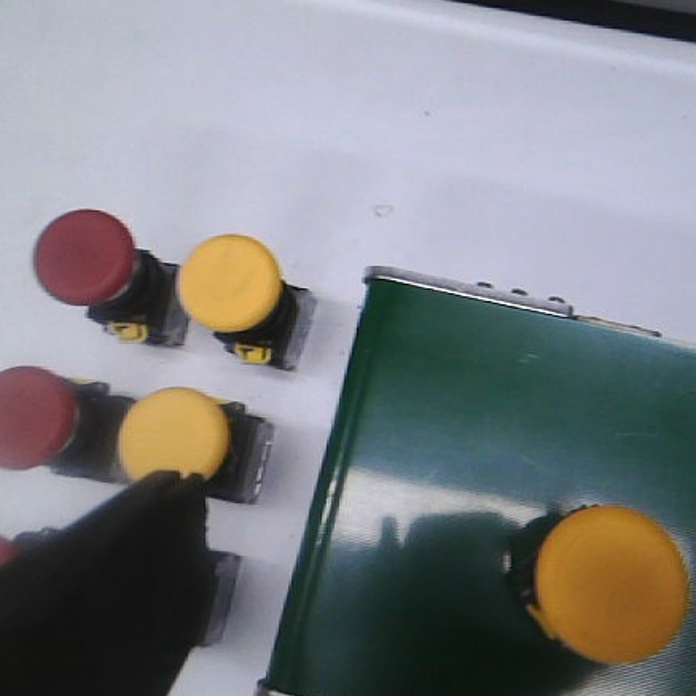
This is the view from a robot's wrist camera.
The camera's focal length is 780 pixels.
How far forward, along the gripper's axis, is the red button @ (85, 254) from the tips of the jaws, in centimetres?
19.3 cm

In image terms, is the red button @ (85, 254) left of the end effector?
Yep

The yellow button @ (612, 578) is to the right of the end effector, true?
Yep

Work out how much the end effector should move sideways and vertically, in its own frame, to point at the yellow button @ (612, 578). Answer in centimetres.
Right by 3.6 cm / down by 4.7 cm

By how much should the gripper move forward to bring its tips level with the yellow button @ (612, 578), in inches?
2.3 in

